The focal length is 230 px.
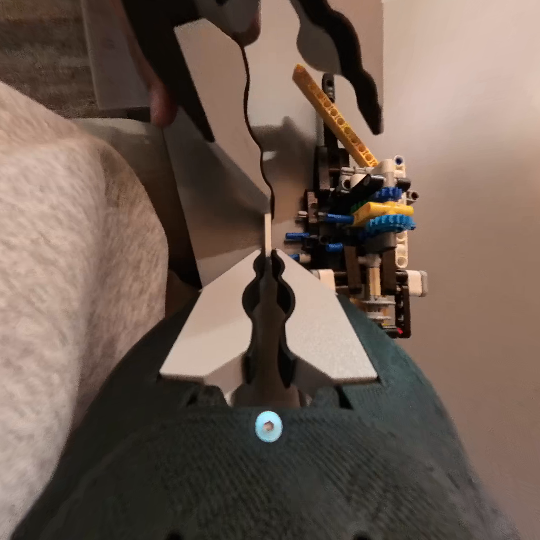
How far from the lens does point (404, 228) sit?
11.4 centimetres

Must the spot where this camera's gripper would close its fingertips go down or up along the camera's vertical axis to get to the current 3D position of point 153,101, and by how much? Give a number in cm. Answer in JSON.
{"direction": "up", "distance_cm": 7.9}

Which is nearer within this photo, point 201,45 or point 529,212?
point 201,45

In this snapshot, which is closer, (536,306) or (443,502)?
(443,502)

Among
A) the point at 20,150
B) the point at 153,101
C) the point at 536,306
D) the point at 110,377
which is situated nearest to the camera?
the point at 110,377

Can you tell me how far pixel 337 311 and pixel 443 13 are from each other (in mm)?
347

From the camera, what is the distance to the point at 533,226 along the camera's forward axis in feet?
0.66

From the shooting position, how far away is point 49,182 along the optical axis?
87 millimetres

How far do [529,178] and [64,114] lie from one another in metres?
1.30

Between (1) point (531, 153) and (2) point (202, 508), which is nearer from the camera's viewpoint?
(2) point (202, 508)

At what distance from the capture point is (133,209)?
12.6 cm

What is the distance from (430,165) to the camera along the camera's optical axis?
0.643 feet

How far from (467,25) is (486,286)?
0.27 m

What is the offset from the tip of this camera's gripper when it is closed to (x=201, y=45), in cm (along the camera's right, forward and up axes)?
(-2.8, -6.0, 7.7)

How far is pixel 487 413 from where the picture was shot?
163 millimetres

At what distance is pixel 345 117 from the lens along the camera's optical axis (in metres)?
0.19

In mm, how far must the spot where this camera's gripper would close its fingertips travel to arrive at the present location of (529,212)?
239

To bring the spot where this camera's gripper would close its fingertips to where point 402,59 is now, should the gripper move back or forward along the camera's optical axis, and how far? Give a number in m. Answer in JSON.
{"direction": "forward", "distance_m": 0.060}

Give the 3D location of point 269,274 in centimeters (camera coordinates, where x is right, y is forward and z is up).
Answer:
(0.0, 16.0, -0.3)

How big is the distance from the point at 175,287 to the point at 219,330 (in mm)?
89

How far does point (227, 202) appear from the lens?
0.17 m

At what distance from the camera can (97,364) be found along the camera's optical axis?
0.10 m

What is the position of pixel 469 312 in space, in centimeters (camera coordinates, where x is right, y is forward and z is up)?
(15.5, 17.6, -3.3)

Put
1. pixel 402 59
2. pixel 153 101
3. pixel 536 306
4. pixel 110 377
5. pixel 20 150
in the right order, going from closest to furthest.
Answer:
1. pixel 110 377
2. pixel 20 150
3. pixel 153 101
4. pixel 536 306
5. pixel 402 59

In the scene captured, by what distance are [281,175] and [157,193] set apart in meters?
0.09

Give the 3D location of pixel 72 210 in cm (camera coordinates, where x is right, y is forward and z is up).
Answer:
(-7.8, 8.9, 2.4)

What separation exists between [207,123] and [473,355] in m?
0.23
